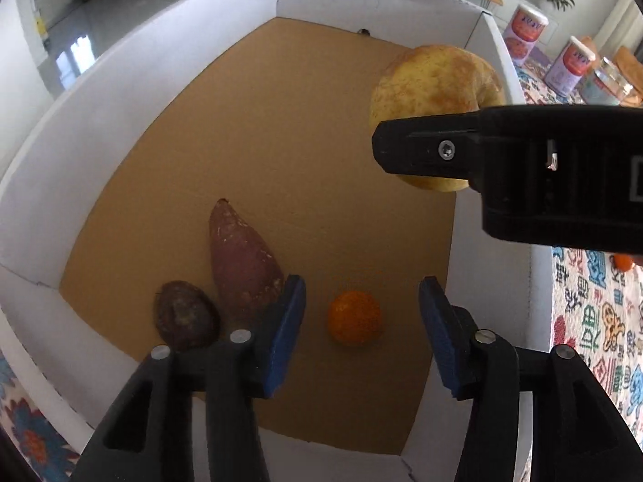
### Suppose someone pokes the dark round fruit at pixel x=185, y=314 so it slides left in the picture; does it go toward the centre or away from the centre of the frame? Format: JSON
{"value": "away from the centre"}

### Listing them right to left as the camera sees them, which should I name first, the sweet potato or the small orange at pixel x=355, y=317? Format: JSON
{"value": "the small orange"}

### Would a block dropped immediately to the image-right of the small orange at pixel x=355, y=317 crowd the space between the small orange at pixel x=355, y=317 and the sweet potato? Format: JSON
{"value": "no"}

